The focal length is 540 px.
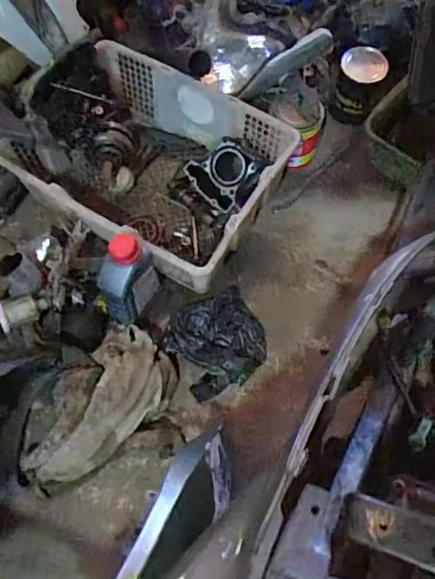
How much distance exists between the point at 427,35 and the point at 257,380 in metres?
0.627

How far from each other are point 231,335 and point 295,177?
0.401 meters

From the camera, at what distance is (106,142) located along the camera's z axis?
111.2cm

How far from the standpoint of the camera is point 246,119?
1.049m

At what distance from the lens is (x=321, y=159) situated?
3.827 ft

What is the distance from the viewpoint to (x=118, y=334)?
987 millimetres

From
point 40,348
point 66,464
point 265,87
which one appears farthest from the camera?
point 265,87

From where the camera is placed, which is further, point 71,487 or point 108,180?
point 108,180

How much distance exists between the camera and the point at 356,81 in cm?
111.9

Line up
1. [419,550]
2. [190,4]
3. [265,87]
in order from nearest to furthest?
[419,550] < [265,87] < [190,4]

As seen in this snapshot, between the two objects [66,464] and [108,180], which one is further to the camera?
[108,180]

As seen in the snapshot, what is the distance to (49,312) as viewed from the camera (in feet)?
3.190

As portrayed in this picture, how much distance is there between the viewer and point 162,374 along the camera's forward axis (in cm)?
96.3

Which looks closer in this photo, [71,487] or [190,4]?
[71,487]

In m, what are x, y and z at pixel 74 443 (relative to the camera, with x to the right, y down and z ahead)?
(-0.224, 0.243, 0.865)

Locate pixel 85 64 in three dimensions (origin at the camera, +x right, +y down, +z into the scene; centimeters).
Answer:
(-26.0, -44.2, 105.6)

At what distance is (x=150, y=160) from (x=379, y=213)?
1.641 feet

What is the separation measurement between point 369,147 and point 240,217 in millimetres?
396

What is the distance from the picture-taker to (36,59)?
1.117 meters

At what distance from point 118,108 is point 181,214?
276 millimetres

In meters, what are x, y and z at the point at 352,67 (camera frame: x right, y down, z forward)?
(0.286, -0.470, 1.116)

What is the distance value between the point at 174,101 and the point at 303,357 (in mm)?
586

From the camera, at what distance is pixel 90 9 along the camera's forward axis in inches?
45.36
